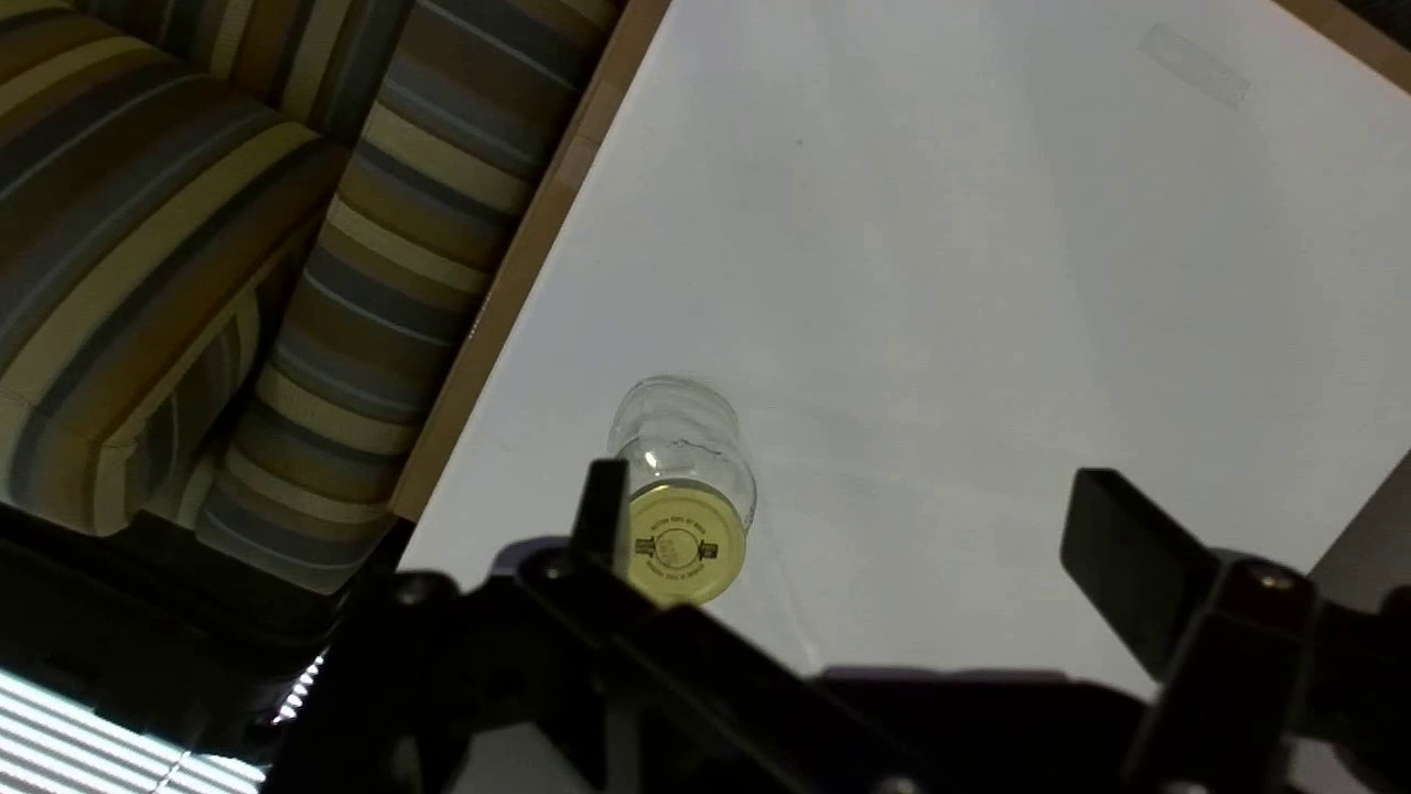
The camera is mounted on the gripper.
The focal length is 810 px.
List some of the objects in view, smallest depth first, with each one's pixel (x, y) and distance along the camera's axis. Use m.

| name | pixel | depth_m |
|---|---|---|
| glass jar | [691, 482] | 0.381 |
| striped couch | [248, 248] | 0.575 |

